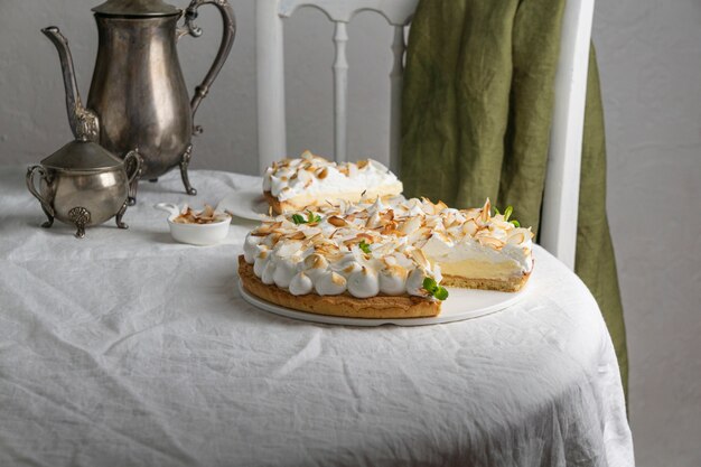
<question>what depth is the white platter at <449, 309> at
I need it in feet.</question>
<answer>3.9 feet</answer>
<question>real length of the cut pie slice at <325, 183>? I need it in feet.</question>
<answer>0.5 feet</answer>
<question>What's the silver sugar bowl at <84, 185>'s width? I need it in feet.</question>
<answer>0.3 feet</answer>
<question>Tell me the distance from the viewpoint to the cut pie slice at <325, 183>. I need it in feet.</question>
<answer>4.9 feet</answer>
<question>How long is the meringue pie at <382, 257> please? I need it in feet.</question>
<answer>0.8 feet</answer>
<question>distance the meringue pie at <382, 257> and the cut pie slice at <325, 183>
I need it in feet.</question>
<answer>1.0 feet</answer>
